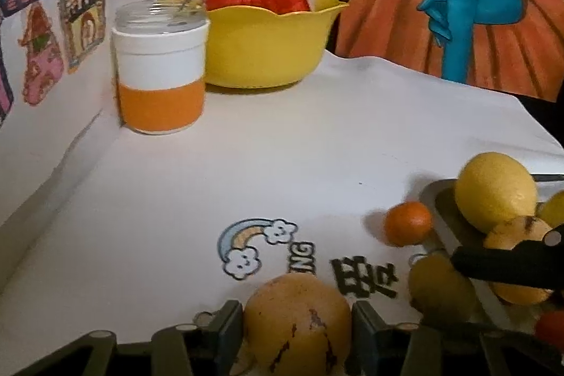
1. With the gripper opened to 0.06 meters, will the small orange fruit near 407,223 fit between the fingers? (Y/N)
Y
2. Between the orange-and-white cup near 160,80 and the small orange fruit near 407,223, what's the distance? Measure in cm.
Approx. 21.4 centimeters
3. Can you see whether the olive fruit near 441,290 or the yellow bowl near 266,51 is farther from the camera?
The yellow bowl
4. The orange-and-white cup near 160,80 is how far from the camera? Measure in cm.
Approx. 28.5 centimeters
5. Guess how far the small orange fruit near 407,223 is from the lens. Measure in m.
Approx. 0.220 meters
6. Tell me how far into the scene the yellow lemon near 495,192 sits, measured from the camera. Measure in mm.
Approx. 218 millimeters
